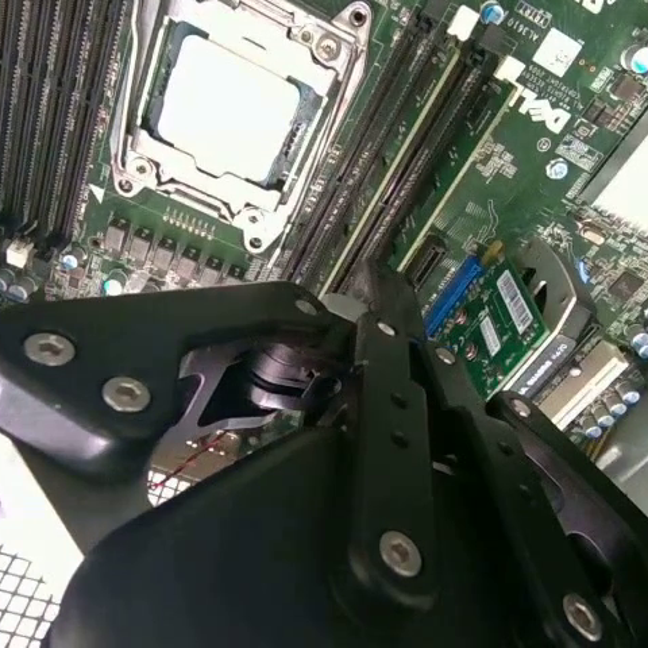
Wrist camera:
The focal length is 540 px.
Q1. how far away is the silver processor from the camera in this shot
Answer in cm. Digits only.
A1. 18.9

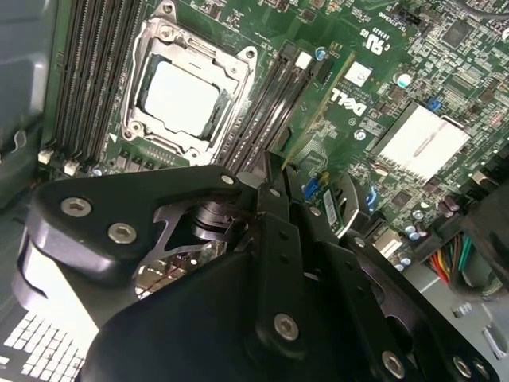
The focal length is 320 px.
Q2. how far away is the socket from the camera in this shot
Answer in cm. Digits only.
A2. 20.8

